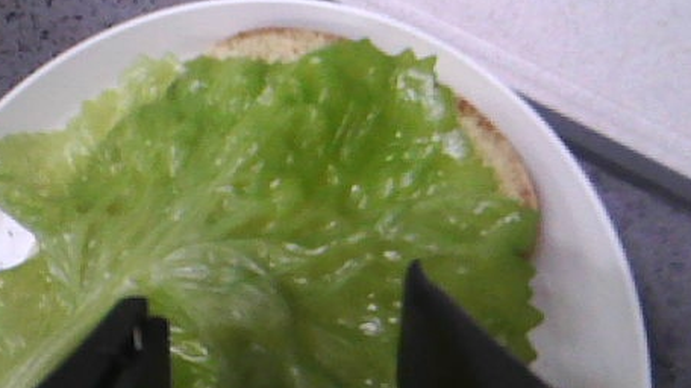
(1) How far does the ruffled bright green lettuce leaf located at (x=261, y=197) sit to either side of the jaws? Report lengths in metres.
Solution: left by 0.004
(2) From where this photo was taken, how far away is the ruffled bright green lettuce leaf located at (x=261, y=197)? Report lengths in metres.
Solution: 0.168
